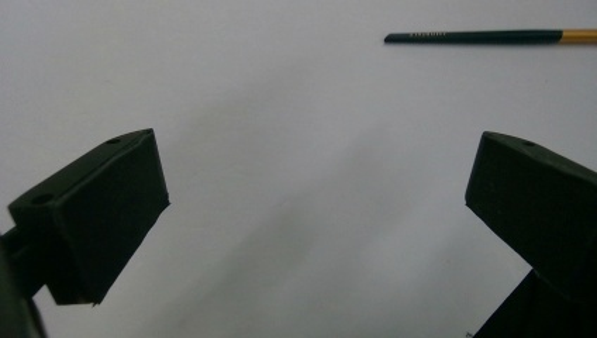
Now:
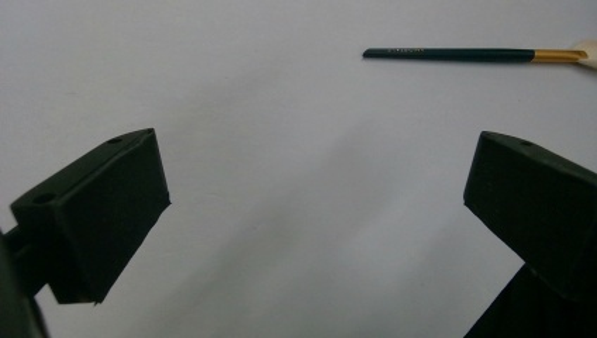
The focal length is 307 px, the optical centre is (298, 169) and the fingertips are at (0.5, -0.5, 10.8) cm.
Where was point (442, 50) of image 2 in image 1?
[465, 33]
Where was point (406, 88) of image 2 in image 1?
[428, 71]
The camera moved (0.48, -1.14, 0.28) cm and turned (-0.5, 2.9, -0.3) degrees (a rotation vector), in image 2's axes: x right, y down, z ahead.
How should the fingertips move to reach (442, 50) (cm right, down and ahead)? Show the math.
Same point in image 1: (465, 33)
Lens distortion: small
Corrected for the turn = (465, 33) rotated by (0.5, -2.9, 0.3) degrees = (447, 34)
Parallax in y = 34 - 50 = -16 px
Pixels from centre = 34 - 169 = -135 px
Depth = (focal length * move down - pixels from centre * move ahead) / parallax = (307 * (-1.14) - (-135) * 0.28) / (-16) = (-349.98 - (-37.8)) / (-16) = -312.18 / (-16) = 19.5 cm
Right of the camera = (x - centre x) * depth / focal length = (442 - 298) * 19.5 / 307 = 9.1 cm
Down from the camera = (y - centre y) * depth / focal length = (50 - 169) * 19.5 / 307 = -7.6 cm
Offset = (right, down, depth) - fingertips = (9.1, -7.6, 19.5) - (0.5, -0.5, 10.8) = (8.6, -7.1, 8.7) cm
Between the fingers? no
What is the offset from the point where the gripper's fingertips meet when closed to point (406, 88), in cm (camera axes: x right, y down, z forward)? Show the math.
Same point in image 1: (428, 71)
Lens distortion: small
Corrected for the turn = (428, 71) rotated by (0.5, -2.9, 0.3) degrees = (411, 71)
Parallax in y = 71 - 88 = -17 px
Pixels from centre = 71 - 169 = -98 px
Depth = (focal length * move down - pixels from centre * move ahead) / parallax = (307 * (-1.14) - (-98) * 0.28) / (-17) = (-349.98 - (-27.44)) / (-17) = -322.54 / (-17) = 19.0 cm
Right of the camera = (x - centre x) * depth / focal length = (406 - 298) * 19.0 / 307 = 6.7 cm
Down from the camera = (y - centre y) * depth / focal length = (88 - 169) * 19.0 / 307 = -5.0 cm
Offset = (right, down, depth) - fingertips = (6.7, -5.0, 19.0) - (0.5, -0.5, 10.8) = (6.2, -4.5, 8.2) cm
Between the fingers? no
